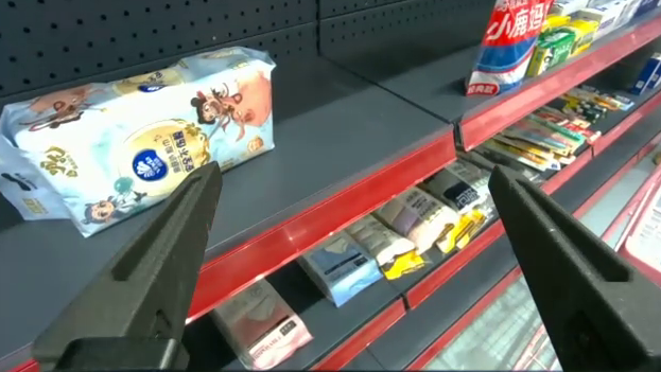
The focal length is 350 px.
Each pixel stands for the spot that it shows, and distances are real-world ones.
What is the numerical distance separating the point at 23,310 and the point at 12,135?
0.458ft

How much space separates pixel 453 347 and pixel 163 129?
115.9 cm

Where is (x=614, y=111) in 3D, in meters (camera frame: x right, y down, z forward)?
(1.024, -0.268, 1.260)

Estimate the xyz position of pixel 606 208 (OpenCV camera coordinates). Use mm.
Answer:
(1279, 104, 1616)

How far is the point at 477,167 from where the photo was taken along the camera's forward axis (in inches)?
37.59

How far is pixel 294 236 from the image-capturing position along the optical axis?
1.149ft

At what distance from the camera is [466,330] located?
1.187 meters

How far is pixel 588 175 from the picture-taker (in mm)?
1523

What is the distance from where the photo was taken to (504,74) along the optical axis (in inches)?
18.92

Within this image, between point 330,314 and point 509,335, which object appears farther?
point 509,335

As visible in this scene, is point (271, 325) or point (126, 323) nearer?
point (126, 323)

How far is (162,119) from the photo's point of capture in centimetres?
30.4

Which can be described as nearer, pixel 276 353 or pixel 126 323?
pixel 126 323

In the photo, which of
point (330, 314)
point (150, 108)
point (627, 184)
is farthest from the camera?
point (627, 184)

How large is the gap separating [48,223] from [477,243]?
81.5 centimetres

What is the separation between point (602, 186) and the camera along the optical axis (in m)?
1.493

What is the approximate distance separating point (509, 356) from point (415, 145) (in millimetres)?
1063

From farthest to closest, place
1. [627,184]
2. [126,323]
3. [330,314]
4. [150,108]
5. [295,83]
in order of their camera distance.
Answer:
[627,184]
[330,314]
[295,83]
[150,108]
[126,323]

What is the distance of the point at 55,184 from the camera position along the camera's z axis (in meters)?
0.283

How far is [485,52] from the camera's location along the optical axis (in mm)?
453

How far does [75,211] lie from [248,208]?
14.8 cm

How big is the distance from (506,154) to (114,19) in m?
1.012

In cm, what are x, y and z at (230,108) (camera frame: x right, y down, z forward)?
(-9.6, -7.4, 33.6)
